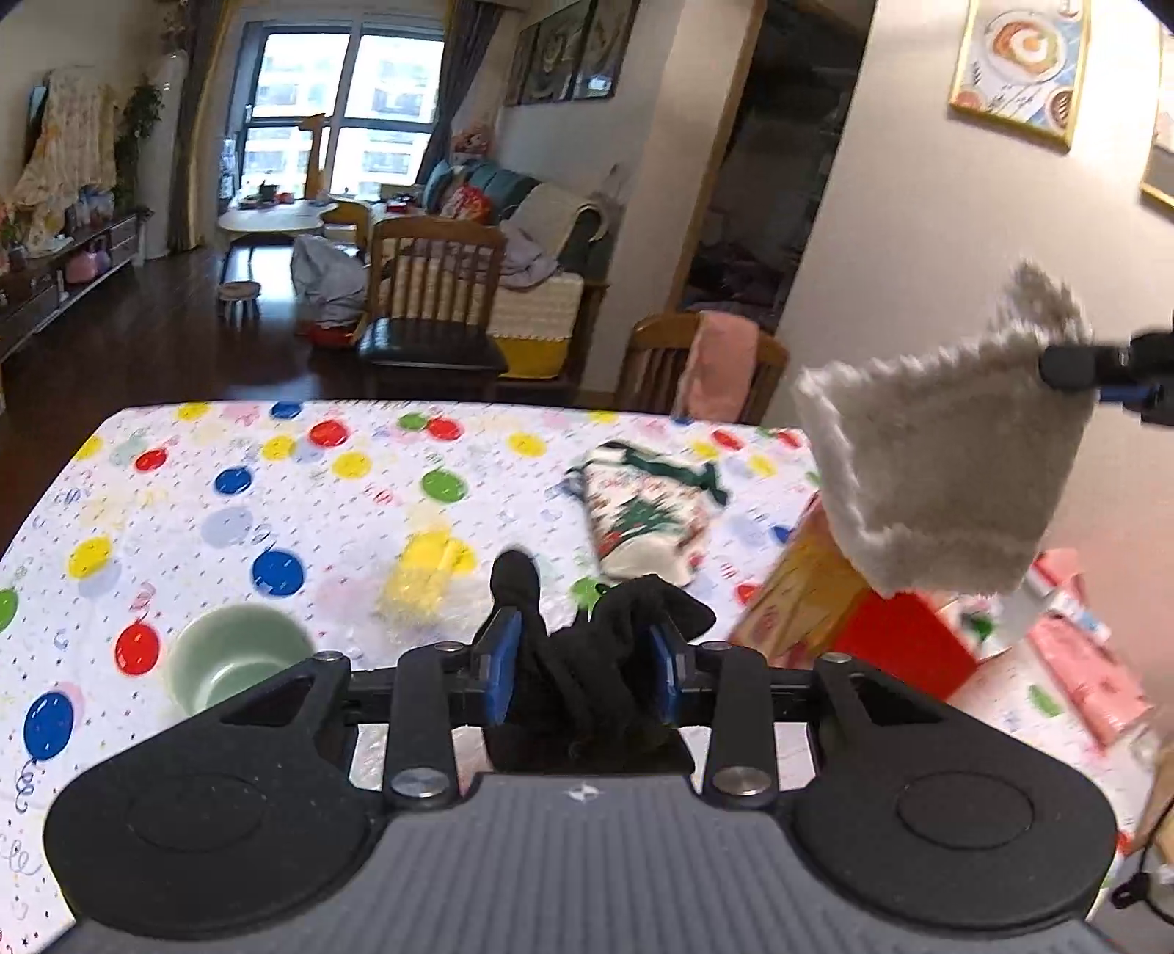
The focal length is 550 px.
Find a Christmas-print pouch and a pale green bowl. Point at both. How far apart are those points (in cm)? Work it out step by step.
Christmas-print pouch: at (646, 514), depth ≈ 47.6 cm
Pale green bowl: at (235, 657), depth ≈ 26.0 cm
Difference in the image plane ≈ 26.5 cm
Depth difference = 47.6 − 26.0 = 21.6 cm
Straight-line distance = √(difference in the image plane² + depth difference²) = √(26.5² + 21.6²) = 34.2 cm
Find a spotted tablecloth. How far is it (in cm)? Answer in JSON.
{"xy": [221, 456], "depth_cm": 45.4}
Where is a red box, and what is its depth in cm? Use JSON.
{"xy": [903, 646], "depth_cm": 35.8}
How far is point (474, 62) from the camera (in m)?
3.40
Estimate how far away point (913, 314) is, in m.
0.92
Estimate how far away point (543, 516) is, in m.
0.50
